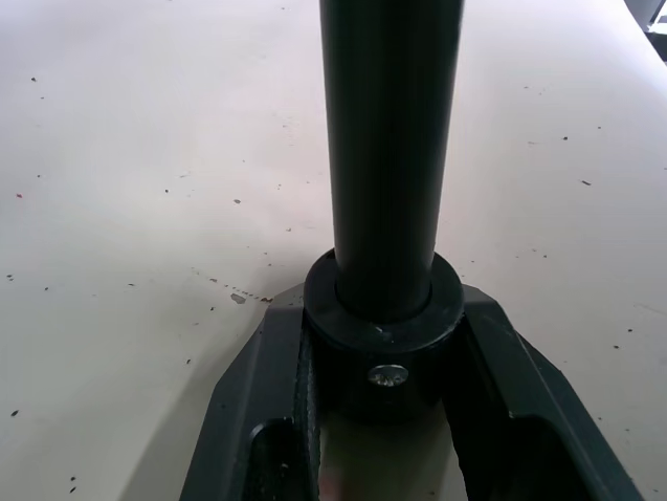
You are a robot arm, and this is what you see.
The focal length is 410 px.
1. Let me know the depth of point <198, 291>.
Looks like 11.0 centimetres.
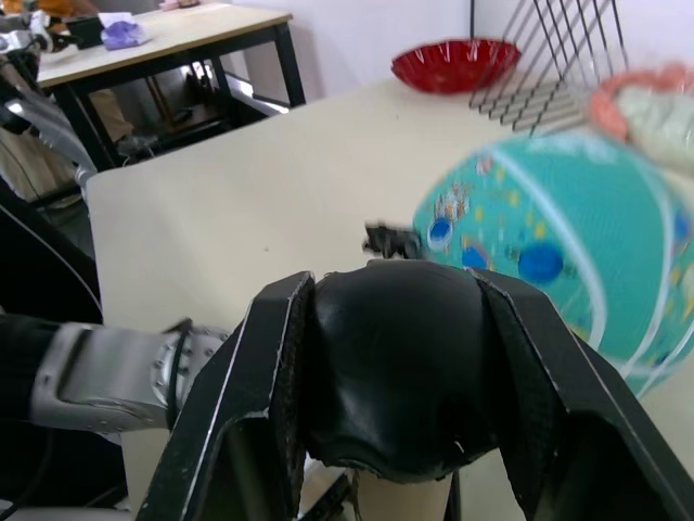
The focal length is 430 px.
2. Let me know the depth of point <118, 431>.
Looks like 24.9 centimetres.
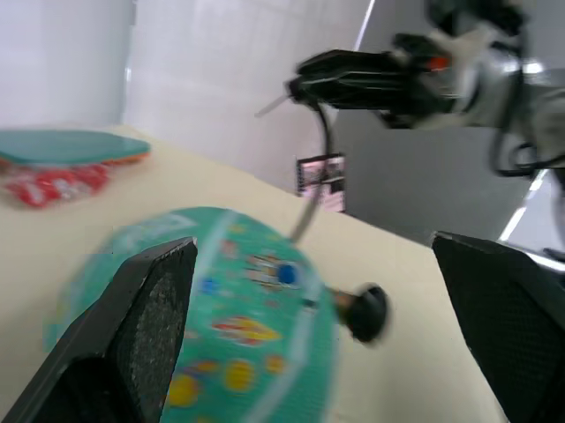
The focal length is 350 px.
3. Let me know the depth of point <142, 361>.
Looks like 6.6 centimetres.
